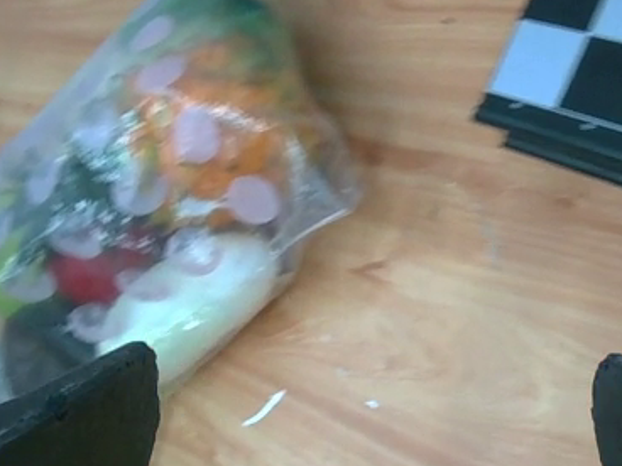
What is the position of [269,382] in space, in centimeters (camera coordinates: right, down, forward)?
(-2.2, 8.5, 41.2)

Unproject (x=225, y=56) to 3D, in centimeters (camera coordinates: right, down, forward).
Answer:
(-4.0, -8.5, 36.6)

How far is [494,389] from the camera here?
13.01 inches

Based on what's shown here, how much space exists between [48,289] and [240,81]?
149 millimetres

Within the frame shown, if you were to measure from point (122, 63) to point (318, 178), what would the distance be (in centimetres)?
12.6

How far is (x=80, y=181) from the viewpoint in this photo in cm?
37.2

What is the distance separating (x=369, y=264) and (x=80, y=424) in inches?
11.11

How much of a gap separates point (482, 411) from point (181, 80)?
21.0 cm

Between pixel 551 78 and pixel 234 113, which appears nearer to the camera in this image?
pixel 551 78

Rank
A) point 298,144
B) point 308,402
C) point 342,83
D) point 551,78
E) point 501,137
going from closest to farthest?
point 551,78 < point 298,144 < point 501,137 < point 308,402 < point 342,83

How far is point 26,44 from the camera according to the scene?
65.3 centimetres

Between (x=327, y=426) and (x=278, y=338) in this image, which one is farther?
(x=278, y=338)

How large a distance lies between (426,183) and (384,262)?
0.048 metres

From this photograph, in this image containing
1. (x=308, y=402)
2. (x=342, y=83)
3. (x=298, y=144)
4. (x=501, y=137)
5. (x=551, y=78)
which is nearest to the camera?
(x=551, y=78)

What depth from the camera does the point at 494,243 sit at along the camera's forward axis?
34.8 centimetres

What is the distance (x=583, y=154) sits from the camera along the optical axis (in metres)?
0.298

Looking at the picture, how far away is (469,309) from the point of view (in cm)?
34.8

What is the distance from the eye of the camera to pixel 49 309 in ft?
1.315

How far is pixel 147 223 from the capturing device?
36.5 centimetres

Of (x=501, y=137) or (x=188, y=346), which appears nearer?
(x=501, y=137)

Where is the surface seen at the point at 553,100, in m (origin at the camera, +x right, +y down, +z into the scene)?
(0.105, -0.058, 0.307)

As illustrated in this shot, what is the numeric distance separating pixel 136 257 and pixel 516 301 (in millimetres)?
189

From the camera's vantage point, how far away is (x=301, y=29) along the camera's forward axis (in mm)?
463
